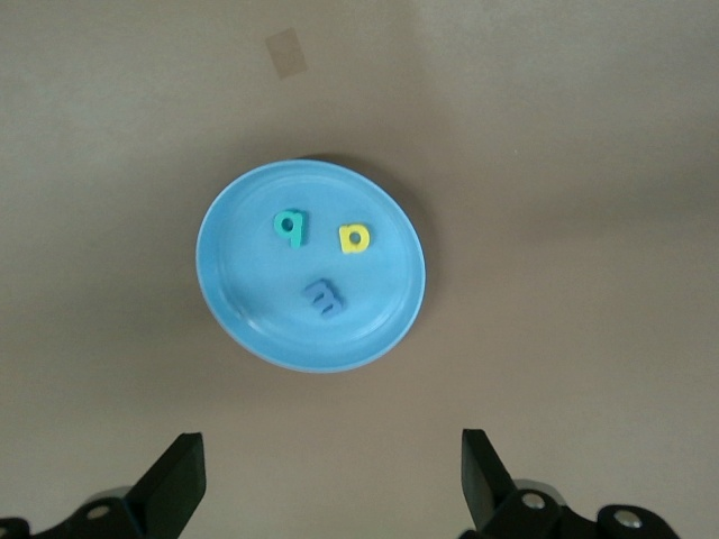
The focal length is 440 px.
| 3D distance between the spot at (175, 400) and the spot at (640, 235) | 486 millimetres. |
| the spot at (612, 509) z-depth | 100 millimetres. |
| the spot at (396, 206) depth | 338 millimetres. |
